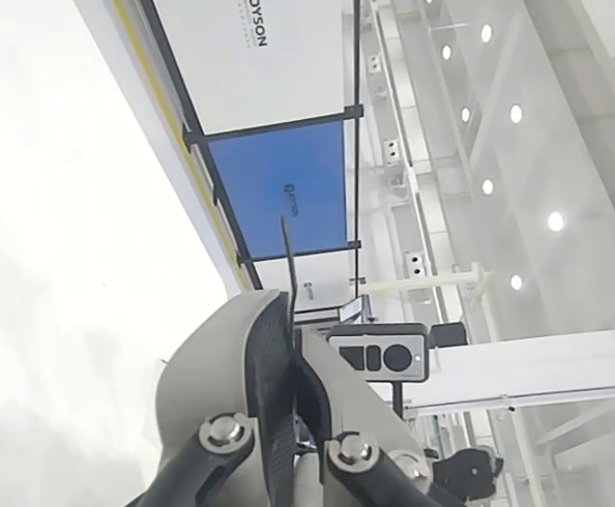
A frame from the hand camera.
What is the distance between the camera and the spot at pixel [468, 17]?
About 669.5 centimeters.

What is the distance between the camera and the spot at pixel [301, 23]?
About 231.3 centimeters.

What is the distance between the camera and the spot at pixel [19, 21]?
About 33.1 centimeters.

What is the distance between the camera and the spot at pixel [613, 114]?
About 493.3 centimeters.

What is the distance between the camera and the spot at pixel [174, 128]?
About 260.0 centimeters.

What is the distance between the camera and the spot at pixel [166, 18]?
About 228.4 centimeters.

